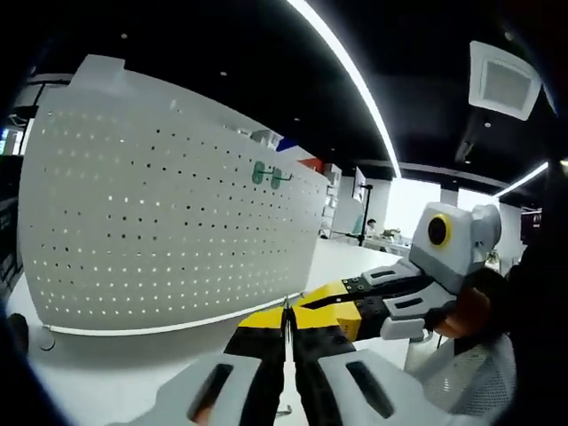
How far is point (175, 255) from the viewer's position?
0.26m

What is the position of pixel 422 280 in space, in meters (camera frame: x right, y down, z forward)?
(0.122, 0.055, 0.130)

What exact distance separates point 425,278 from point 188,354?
1.120 feet

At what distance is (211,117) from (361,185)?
246.1 centimetres

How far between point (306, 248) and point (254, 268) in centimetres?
19.1

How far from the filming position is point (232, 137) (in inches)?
11.74

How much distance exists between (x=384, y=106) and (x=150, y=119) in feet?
10.64

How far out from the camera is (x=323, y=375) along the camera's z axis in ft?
0.14

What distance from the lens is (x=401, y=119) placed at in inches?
98.84

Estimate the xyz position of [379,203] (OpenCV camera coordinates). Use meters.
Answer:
(2.801, -0.455, 5.158)

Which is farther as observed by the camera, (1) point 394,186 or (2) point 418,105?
(1) point 394,186

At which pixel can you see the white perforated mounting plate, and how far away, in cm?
(169,231), 24.8 cm

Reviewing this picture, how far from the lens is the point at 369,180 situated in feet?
17.81

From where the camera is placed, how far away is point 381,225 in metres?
4.99

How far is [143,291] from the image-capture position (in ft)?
0.72

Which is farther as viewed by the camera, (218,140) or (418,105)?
(418,105)

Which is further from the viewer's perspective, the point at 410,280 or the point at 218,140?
the point at 218,140

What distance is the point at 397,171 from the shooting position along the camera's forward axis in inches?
177.14
